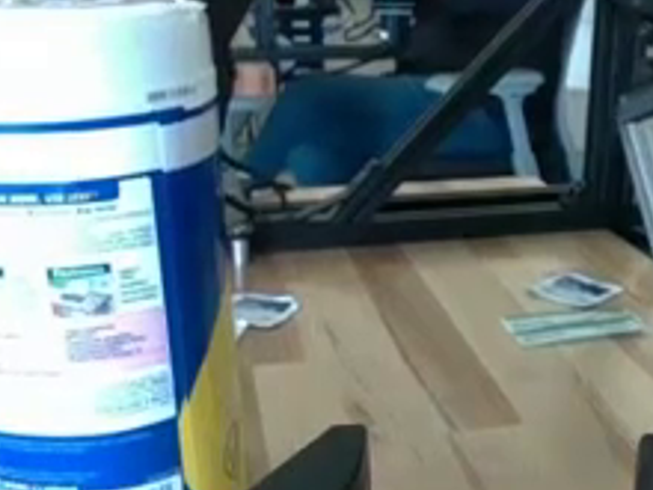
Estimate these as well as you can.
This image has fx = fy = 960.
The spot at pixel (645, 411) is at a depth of 51.6 centimetres.
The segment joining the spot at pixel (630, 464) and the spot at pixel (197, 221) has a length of 25.4 centimetres.
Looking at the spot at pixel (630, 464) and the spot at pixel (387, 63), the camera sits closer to the spot at pixel (630, 464).
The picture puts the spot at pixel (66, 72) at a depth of 31.9 centimetres.
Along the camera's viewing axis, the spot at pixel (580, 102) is 83.6 centimetres out.
